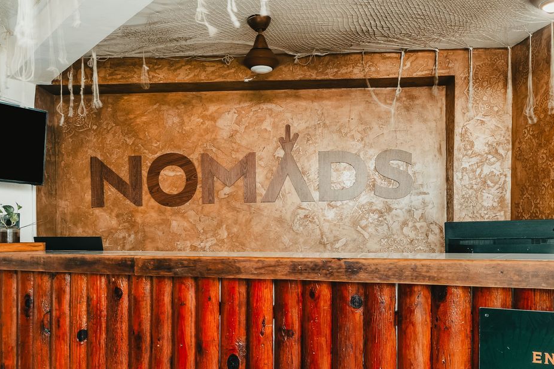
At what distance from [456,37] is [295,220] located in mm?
2047

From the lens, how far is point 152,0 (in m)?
3.22

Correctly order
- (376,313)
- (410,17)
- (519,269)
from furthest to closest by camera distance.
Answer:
(410,17), (376,313), (519,269)

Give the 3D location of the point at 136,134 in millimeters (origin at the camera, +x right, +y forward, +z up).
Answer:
(-1259, 5050, 438)

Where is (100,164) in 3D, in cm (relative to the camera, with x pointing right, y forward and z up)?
(-161, 510, 15)

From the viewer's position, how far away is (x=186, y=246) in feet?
16.0

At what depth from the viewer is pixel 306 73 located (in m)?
4.59

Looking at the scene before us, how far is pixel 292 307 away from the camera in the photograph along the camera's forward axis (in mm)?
1739

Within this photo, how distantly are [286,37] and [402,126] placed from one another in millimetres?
1253

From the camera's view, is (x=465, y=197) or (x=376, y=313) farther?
(x=465, y=197)

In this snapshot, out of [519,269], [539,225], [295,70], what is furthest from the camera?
[295,70]

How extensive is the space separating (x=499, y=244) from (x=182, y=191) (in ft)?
10.6

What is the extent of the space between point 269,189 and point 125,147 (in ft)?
4.67

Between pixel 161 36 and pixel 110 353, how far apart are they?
2766 mm

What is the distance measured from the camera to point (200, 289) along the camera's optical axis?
197 centimetres

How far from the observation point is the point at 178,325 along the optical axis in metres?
2.01

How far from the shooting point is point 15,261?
2.54 m

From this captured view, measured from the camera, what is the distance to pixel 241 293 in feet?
6.12

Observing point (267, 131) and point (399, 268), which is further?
point (267, 131)

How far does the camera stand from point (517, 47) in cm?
410

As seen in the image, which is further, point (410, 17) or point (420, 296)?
point (410, 17)

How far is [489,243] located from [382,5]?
1980 millimetres

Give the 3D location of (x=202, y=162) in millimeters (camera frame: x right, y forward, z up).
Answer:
(-648, 4879, 175)
